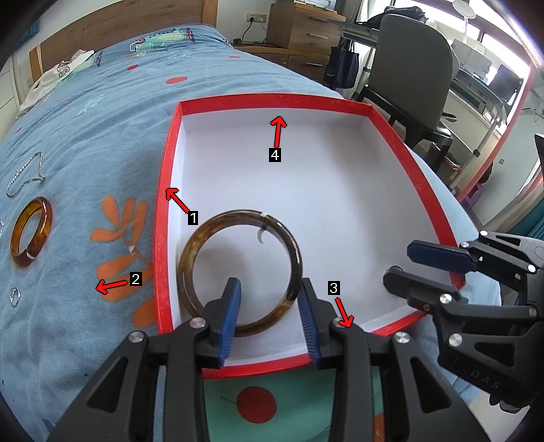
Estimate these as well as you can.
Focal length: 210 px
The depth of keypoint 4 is 19 cm.
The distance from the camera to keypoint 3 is 7 cm.
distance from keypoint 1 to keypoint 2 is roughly 8 cm
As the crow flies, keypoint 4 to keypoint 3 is 19 cm.
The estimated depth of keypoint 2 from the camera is 10 cm.
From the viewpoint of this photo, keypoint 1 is 12 cm away.
